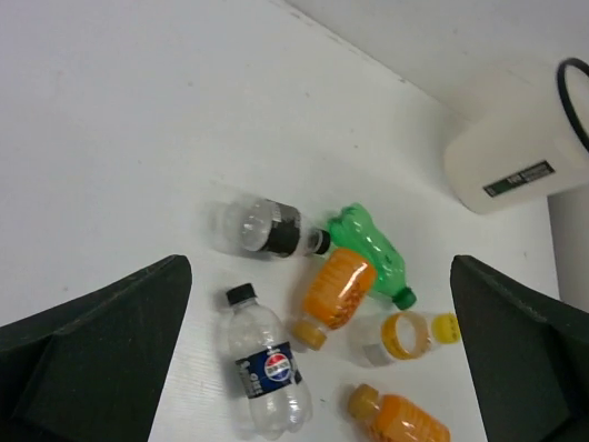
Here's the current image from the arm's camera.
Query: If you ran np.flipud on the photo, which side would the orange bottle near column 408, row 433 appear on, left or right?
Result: Right.
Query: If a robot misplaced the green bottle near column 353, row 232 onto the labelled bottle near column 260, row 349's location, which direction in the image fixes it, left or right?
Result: Right.
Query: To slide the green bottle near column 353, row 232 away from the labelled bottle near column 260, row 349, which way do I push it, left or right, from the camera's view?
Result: Right.
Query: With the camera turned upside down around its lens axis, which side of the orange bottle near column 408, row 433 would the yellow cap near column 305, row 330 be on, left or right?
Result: Right.
